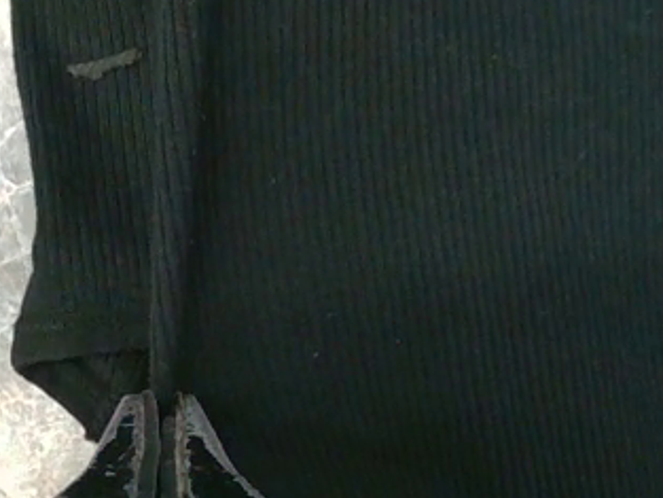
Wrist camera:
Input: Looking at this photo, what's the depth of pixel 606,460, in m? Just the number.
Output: 0.169
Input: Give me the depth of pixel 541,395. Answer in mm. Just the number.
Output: 166
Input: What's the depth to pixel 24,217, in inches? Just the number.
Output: 6.4
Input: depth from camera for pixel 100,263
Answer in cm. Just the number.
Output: 15.9
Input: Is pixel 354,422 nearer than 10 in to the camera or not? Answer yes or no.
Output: yes
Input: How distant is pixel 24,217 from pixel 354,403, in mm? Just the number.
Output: 68
